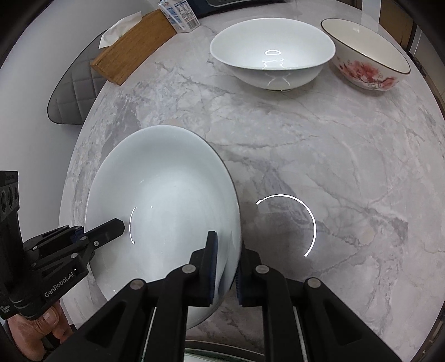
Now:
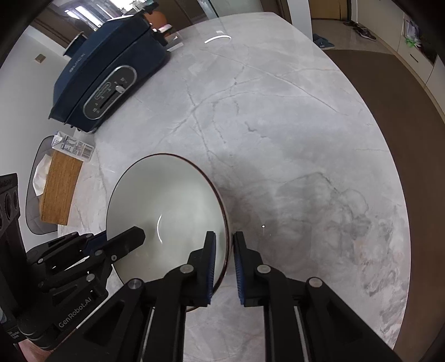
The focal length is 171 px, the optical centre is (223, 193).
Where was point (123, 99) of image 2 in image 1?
[242, 6]
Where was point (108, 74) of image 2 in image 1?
out of view
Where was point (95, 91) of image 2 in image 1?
out of view
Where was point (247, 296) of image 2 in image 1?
on the gripper
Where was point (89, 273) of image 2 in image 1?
on the gripper
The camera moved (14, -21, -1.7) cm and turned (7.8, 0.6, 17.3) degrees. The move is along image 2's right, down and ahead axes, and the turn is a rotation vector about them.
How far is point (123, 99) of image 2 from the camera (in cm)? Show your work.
Match in image 1: (242, 6)
Lens distortion: too large to triangulate
Estimated depth ≈ 30.4 cm
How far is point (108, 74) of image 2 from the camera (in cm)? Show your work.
Match in image 1: out of view, so can't triangulate
Estimated depth ≈ 21.6 cm
